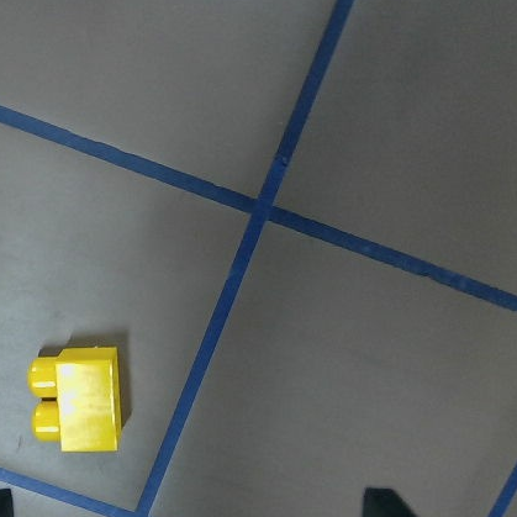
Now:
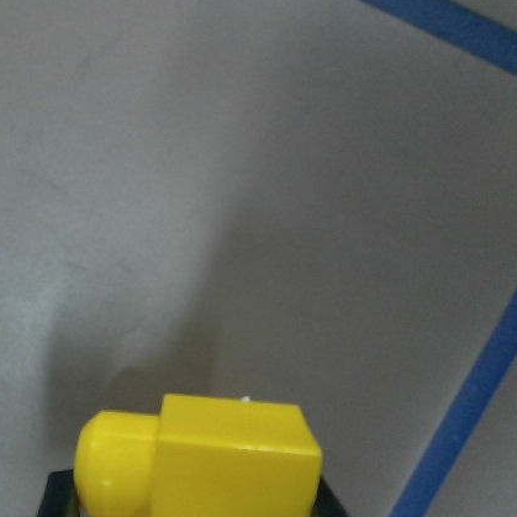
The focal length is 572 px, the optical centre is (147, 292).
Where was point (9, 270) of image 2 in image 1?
[65, 220]
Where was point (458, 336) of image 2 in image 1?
[327, 258]
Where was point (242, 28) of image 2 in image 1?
[201, 80]
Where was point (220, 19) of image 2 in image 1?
[189, 74]
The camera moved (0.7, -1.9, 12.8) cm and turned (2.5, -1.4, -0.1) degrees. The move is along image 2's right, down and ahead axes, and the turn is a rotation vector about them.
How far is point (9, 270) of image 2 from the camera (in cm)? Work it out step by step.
In image 1: (65, 220)
Lens distortion: small
Corrected for the turn = (65, 220) rotated by (-2.5, 1.4, 0.1) degrees = (80, 245)
Shift in x = 80 - 9 = 71 px
Pixels from centre = 80 - 147 = -67 px
Depth = (focal length × move right - pixels from centre × move ahead) / shift = (572 × 0.7 - (-67) × 12.8) / 71 = (400.4 - (-857.6)) / 71 = 1258 / 71 = 17.7 cm
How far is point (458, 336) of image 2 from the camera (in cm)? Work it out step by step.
In image 1: (327, 258)
Lens distortion: small
Corrected for the turn = (327, 258) rotated by (-2.5, 1.4, 0.1) degrees = (342, 283)
Shift in x = 342 - 458 = -116 px
Pixels from centre = 342 - 147 = 195 px
Depth = (focal length × move right - pixels from centre × move ahead) / shift = (572 × 0.7 - 195 × 12.8) / (-116) = (400.4 - 2496) / (-116) = -2095.6 / (-116) = 18.1 cm
